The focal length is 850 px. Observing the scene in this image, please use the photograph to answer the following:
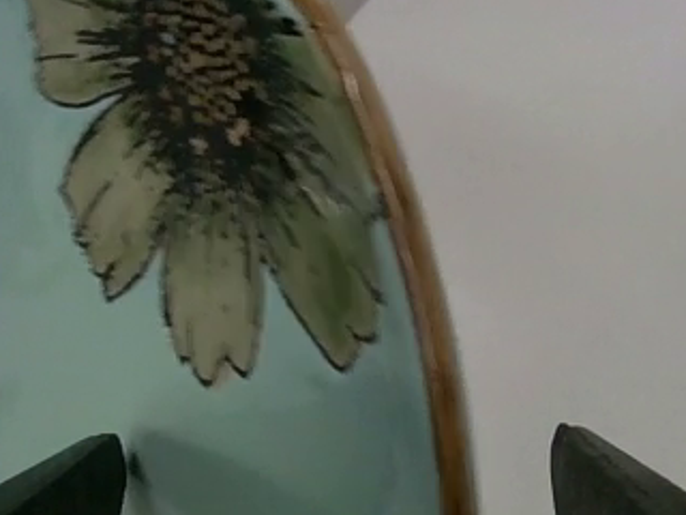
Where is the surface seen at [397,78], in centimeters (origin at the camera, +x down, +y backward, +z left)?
(-12.6, -61.6, -3.9)

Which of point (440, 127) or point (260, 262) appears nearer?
point (260, 262)

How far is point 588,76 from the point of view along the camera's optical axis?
0.473 meters

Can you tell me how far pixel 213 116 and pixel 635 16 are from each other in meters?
0.420

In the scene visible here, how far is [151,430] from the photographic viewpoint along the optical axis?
132mm

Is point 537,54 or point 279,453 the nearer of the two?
point 279,453

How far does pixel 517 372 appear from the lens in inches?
15.40

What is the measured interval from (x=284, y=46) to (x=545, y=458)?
0.292 m

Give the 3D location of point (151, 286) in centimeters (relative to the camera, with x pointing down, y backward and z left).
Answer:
(0.5, -13.2, 3.0)

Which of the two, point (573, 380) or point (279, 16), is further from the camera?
point (573, 380)

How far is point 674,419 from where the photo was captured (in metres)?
0.325

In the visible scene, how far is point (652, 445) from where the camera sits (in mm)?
324

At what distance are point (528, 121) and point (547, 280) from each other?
0.116m

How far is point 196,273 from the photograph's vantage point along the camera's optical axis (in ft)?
0.397

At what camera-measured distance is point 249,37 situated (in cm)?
10.6

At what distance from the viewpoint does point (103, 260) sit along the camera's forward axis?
14.4 cm

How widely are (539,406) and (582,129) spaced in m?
0.162

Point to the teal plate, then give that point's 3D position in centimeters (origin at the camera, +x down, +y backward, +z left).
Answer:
(172, 357), at (1.5, -12.7, 2.6)
